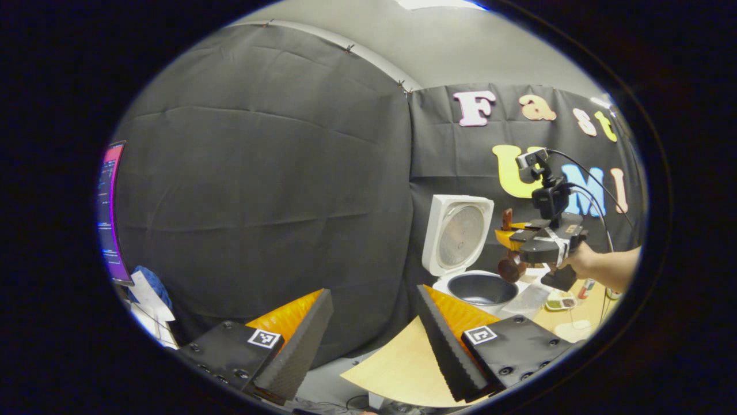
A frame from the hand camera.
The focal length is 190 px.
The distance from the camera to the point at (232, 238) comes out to 0.45 m.
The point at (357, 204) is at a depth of 0.84 m.
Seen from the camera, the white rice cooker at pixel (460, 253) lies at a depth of 0.51 m.
